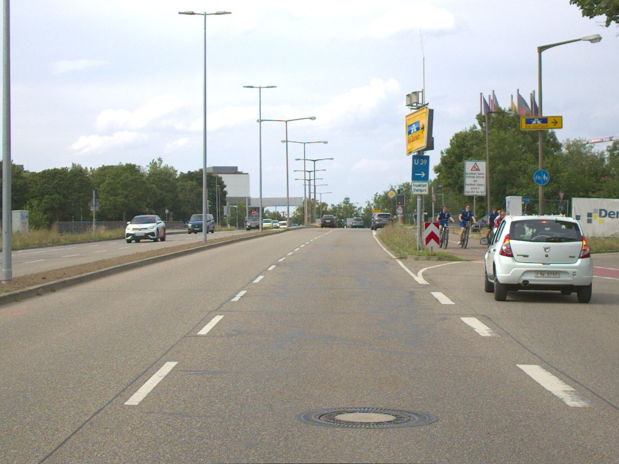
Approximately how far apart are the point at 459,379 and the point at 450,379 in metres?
0.10

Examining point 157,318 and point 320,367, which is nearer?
point 320,367

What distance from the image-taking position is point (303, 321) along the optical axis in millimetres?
18920

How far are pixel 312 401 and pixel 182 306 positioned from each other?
11353 millimetres

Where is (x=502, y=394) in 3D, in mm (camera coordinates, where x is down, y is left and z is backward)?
(1383, -1655, -11362)

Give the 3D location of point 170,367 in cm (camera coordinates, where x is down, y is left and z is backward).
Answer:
(134, 139, -1319)

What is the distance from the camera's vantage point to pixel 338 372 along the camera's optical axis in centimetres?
1278

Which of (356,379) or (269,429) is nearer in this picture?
(269,429)

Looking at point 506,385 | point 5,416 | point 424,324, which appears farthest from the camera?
point 424,324

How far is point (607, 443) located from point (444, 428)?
1.19 m

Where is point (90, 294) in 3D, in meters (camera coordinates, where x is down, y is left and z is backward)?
(1.18, 4.19, -25.41)

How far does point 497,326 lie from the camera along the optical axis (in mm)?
18491

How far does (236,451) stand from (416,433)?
141cm

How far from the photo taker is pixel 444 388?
11663 millimetres

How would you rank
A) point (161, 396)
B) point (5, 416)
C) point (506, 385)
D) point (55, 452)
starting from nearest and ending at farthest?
1. point (55, 452)
2. point (5, 416)
3. point (161, 396)
4. point (506, 385)

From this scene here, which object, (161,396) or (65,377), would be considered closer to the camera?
(161,396)

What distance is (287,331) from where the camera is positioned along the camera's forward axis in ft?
56.4

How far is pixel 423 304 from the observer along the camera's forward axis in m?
22.8

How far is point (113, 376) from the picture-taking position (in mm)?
12487

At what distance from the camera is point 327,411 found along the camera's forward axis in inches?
411

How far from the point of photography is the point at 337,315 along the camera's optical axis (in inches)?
794

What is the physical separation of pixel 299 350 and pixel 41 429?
19.5ft

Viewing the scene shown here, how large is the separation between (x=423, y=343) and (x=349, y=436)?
23.0ft
